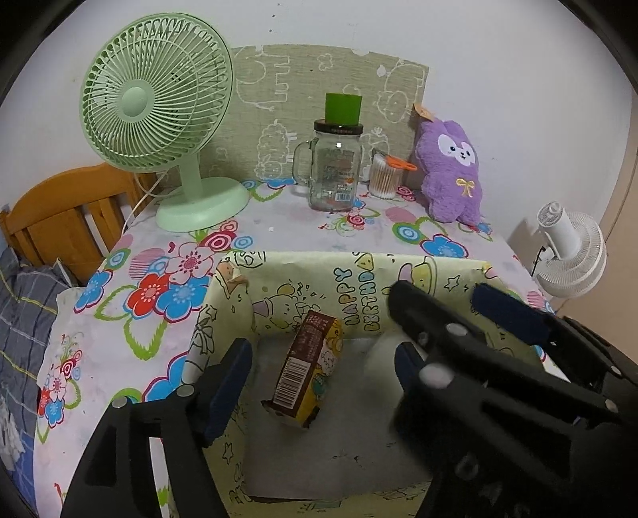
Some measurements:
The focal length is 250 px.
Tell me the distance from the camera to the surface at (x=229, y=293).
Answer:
13.6cm
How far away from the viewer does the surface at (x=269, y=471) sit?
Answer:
12.9cm
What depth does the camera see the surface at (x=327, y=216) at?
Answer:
36.8cm
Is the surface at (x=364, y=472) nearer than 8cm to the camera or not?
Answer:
no
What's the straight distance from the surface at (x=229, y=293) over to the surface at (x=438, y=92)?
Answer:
52.1cm
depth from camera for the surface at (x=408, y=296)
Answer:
10.3cm
